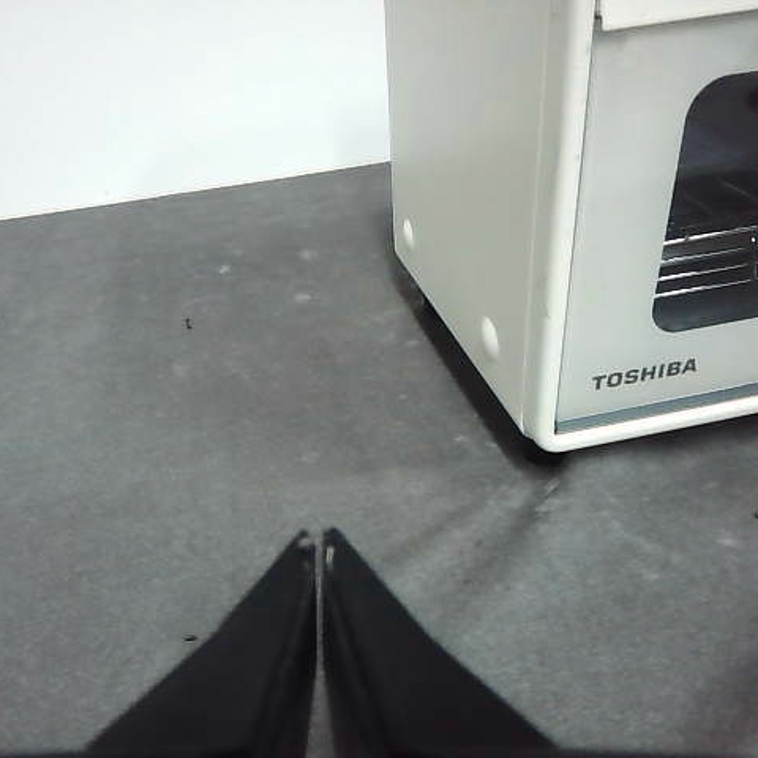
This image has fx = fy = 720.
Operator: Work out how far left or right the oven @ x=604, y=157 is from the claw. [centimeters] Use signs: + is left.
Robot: -8.6
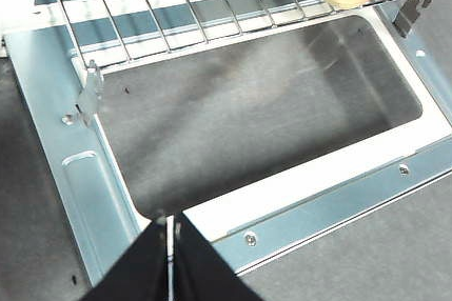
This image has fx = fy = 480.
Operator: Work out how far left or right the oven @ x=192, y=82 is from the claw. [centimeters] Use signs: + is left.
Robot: -1.4
